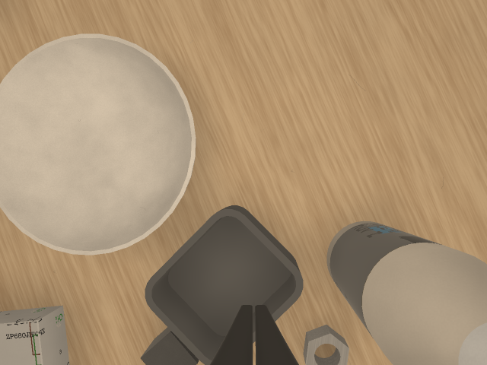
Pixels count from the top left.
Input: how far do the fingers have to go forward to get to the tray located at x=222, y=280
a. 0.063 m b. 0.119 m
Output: b
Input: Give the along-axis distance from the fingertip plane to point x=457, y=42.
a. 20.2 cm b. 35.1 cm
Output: a
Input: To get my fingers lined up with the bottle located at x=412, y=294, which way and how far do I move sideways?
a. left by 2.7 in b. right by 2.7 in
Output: b
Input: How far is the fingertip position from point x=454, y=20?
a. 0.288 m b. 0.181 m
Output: a
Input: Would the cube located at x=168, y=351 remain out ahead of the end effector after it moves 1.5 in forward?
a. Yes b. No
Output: a
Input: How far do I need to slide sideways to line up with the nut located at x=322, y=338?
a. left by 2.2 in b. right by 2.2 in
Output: b
